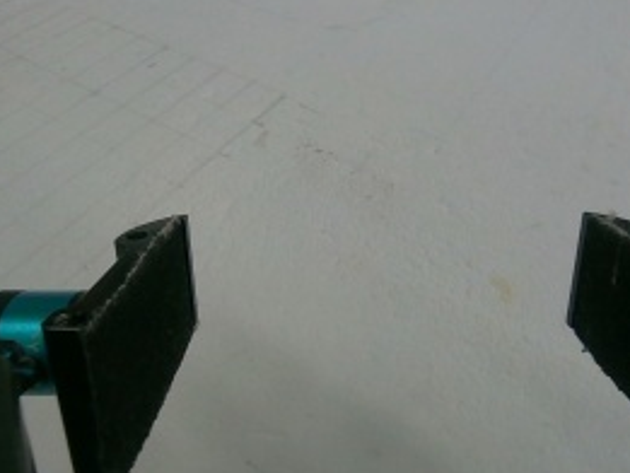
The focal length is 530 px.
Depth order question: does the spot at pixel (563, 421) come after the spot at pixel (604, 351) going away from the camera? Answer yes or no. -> Yes
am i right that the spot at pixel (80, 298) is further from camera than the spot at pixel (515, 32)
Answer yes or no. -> No
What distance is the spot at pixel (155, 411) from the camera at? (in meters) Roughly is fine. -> I'd estimate 0.09 metres.
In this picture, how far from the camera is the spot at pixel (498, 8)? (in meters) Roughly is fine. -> Looks like 0.30 metres.
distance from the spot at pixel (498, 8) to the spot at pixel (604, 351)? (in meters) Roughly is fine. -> Looks like 0.26 metres.
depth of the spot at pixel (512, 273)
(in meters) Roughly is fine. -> 0.18 metres, roughly.
